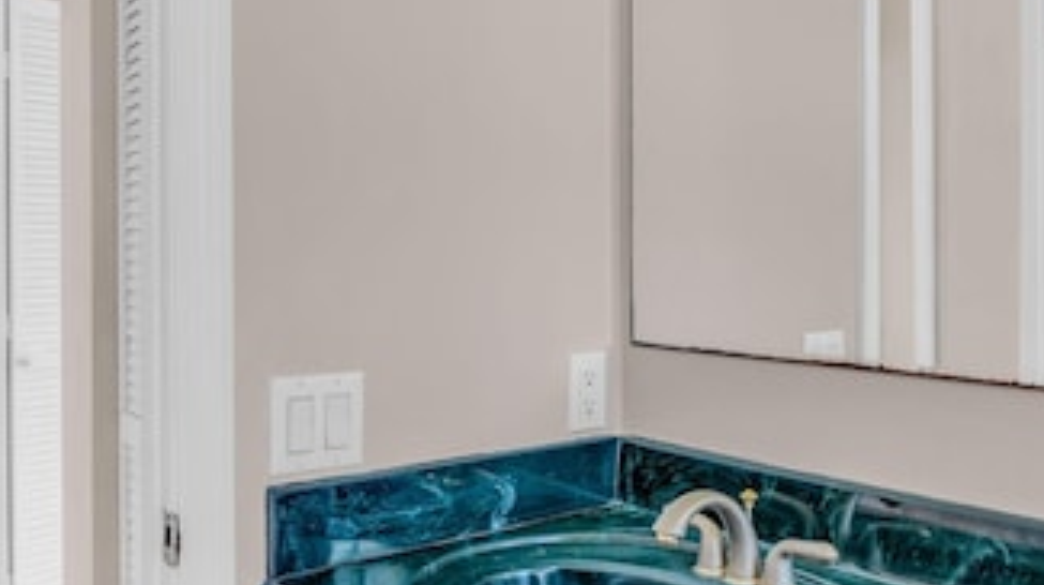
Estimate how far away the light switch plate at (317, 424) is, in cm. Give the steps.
Edge pixels: (317, 374), (317, 474)
Real span ≈ 12.6 cm
Span in the image = 474 - 374 = 100 px
Focal length ≈ 1000 px
Distance from the camera = focal length * real span / span in the image = 1000 * 12.6 / 100 = 126.0 cm
